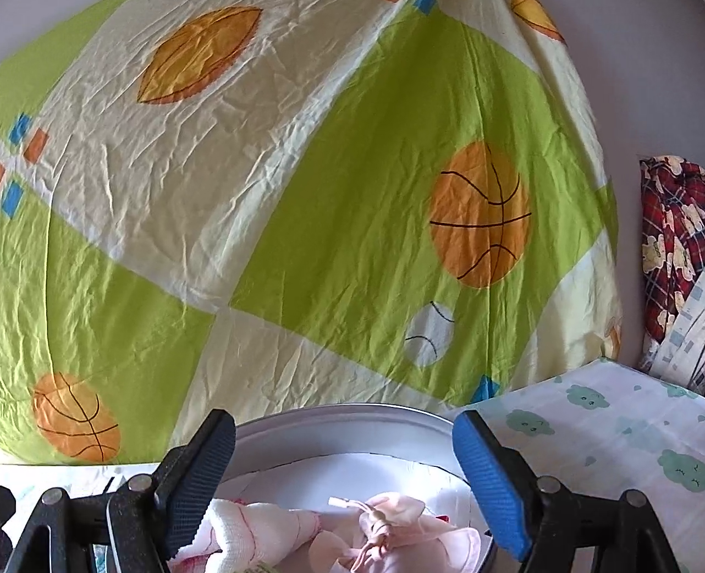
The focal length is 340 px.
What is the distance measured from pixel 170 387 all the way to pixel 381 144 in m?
0.351

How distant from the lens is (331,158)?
1.055 ft

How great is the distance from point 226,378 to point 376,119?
1.057ft

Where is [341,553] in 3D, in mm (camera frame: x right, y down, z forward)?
(-5, 150, 148)

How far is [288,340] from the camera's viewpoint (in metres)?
0.351

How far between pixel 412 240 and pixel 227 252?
190mm

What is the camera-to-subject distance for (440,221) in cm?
35.4

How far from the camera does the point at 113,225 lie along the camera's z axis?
27.9cm

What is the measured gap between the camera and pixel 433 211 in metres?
0.353

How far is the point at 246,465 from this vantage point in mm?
291

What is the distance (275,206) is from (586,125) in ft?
1.352

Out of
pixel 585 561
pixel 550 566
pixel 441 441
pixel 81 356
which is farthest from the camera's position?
pixel 81 356

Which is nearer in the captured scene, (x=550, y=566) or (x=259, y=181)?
(x=550, y=566)

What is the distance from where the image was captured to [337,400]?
0.364 meters

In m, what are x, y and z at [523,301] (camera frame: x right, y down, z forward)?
(0.206, 0.013, 0.370)

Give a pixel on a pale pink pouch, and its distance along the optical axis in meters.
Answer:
(394,544), 0.139 meters

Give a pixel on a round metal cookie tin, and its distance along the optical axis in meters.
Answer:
[339, 429], 0.308 meters

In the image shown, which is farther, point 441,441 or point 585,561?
point 441,441

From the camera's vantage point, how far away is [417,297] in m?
0.359
